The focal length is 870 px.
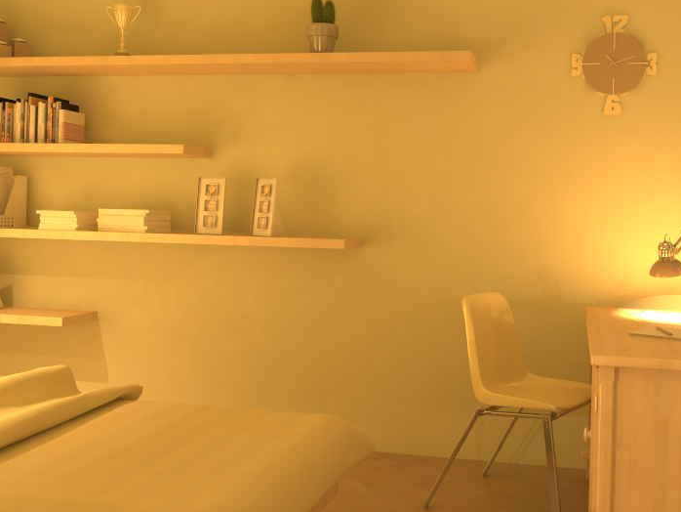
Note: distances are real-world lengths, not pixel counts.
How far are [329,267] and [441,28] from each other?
3.96 ft

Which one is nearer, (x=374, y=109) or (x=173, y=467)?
(x=173, y=467)

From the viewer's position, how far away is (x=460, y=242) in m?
3.87

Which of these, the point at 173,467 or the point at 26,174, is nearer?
the point at 173,467

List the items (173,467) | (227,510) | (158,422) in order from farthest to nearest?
(158,422) → (173,467) → (227,510)

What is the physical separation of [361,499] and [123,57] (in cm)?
220

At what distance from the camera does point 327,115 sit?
4.02 meters

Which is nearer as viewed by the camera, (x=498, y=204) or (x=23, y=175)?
(x=498, y=204)

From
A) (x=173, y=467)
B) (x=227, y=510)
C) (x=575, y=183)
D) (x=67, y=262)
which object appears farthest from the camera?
(x=67, y=262)

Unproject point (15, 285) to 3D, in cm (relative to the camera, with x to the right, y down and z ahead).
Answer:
(-164, 15, 448)

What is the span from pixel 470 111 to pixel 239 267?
1311 mm

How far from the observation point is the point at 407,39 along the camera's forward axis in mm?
3905

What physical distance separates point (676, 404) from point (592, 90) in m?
1.81

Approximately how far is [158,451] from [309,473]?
41cm

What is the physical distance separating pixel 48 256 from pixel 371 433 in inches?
72.6

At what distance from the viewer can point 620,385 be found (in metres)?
2.32

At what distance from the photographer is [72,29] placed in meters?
4.35

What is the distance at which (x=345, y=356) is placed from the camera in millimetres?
4036

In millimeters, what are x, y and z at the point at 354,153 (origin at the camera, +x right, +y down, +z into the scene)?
(66, -472, 3988)

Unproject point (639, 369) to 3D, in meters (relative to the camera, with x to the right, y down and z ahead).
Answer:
(0.80, 0.31, 2.30)

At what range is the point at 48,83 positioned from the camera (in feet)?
14.4

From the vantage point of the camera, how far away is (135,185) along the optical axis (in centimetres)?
428

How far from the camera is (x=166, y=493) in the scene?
80.1 inches
